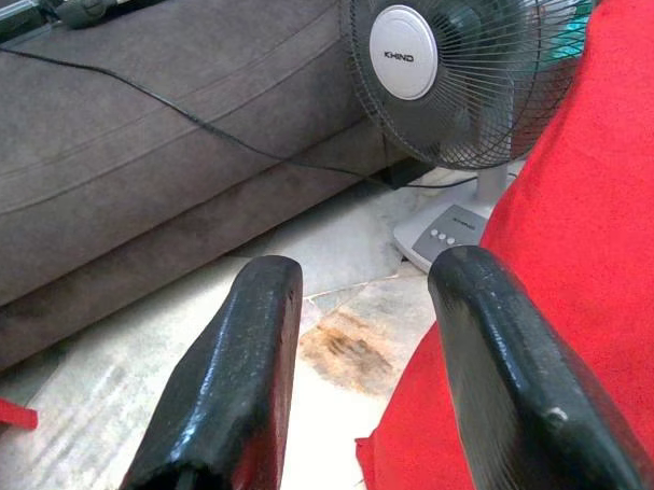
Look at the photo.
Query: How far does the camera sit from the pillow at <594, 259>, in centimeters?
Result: 27.0 cm
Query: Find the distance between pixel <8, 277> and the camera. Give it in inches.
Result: 24.4 in
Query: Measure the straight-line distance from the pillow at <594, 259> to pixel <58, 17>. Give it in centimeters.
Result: 84.9 cm
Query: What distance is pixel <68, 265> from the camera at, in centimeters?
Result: 66.0 cm
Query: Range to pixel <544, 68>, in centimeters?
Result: 44.0 cm
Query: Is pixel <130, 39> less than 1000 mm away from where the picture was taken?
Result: yes
